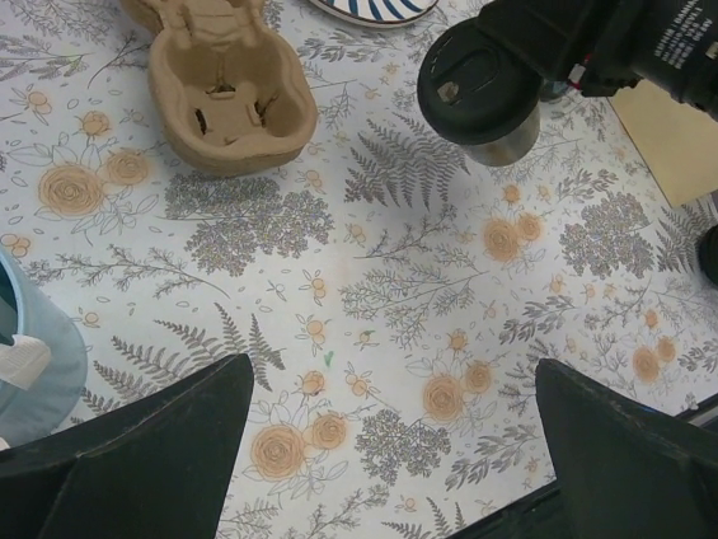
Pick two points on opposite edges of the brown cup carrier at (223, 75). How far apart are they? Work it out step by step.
True span ≈ 10.8 cm
Endpoints: (154, 98), (294, 52)
Span in the image = √((294 − 154)² + (98 − 52)²) = 147 px
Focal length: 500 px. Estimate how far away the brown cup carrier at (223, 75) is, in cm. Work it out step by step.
Distance = focal length × true span ÷ span in the image = 500 × 10.8 ÷ 147 = 36.7 cm
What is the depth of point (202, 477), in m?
0.114
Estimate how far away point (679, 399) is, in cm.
56.2
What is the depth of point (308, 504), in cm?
37.2
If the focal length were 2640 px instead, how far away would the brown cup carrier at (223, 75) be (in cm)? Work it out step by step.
Distance = focal length × true span ÷ span in the image = 2640 × 10.8 ÷ 147 = 194.0 cm
